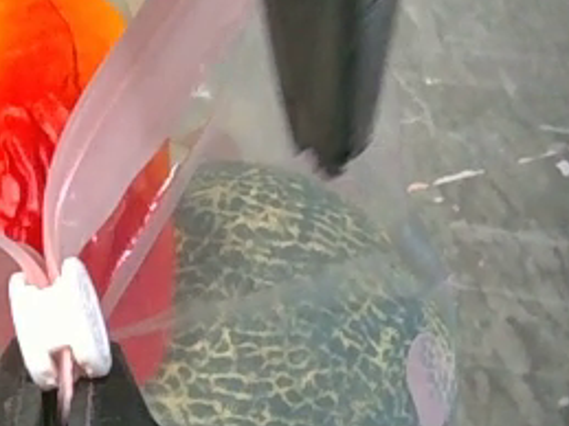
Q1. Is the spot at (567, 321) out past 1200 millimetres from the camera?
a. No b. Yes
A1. a

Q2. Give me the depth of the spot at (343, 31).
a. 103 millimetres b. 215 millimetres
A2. a

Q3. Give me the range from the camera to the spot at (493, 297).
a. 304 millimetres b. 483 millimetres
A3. b

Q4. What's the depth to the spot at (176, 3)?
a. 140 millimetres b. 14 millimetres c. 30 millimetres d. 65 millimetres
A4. a

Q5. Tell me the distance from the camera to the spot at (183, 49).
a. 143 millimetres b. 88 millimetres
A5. a

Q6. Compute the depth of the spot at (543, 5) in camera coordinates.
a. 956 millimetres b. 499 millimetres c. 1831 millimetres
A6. b

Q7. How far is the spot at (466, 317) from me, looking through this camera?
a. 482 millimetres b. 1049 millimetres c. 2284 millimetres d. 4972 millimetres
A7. a

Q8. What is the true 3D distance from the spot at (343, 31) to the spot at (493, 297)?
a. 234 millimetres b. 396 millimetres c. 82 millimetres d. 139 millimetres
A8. b

